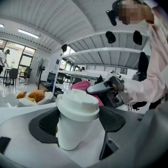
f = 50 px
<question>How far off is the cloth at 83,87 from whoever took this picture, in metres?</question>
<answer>0.163 m.</answer>
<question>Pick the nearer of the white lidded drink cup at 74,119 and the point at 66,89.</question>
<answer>The white lidded drink cup at 74,119.</answer>
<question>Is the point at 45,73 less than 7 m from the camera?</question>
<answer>Yep.</answer>
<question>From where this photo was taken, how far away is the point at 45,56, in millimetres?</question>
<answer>2963 mm.</answer>
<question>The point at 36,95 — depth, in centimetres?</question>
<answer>73.4 cm.</answer>
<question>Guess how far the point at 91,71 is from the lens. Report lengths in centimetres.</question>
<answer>648.1 cm.</answer>
